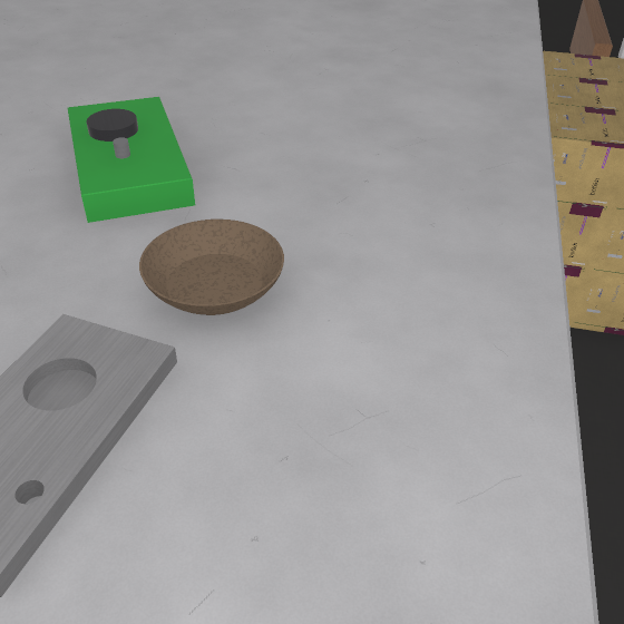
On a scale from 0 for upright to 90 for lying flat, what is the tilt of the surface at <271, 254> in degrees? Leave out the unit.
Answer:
34
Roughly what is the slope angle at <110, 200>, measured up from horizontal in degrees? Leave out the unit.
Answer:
90
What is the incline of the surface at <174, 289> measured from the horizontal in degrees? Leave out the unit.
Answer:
0
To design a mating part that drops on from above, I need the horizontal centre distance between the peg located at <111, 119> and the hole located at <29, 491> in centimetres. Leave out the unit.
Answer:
24
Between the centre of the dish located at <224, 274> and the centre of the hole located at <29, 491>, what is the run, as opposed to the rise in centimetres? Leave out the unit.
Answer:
12
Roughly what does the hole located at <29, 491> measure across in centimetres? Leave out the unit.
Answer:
1
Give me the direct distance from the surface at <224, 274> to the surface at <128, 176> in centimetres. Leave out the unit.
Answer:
8
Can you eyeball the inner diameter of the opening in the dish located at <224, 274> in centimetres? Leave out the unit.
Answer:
6
